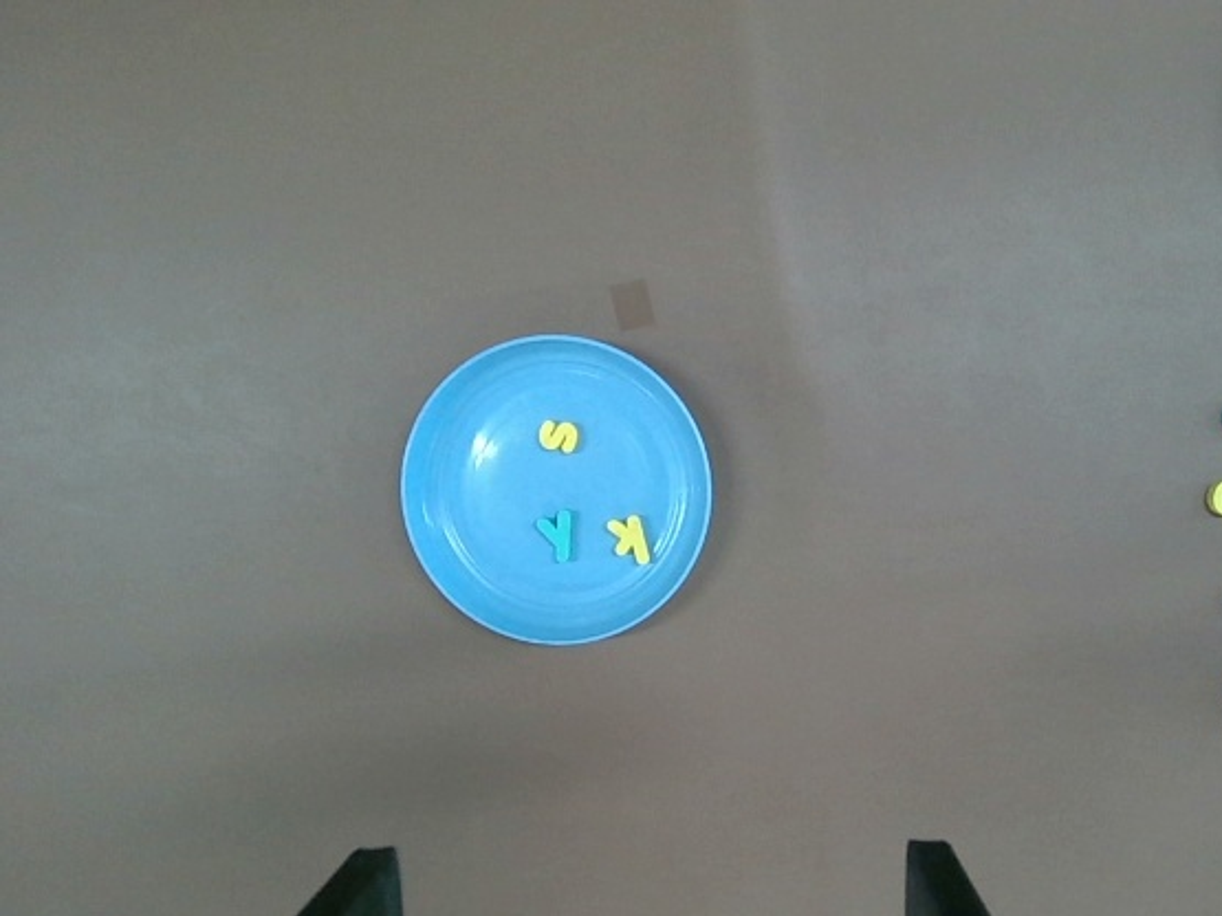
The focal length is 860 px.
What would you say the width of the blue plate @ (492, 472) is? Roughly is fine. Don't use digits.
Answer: Twenty centimetres.
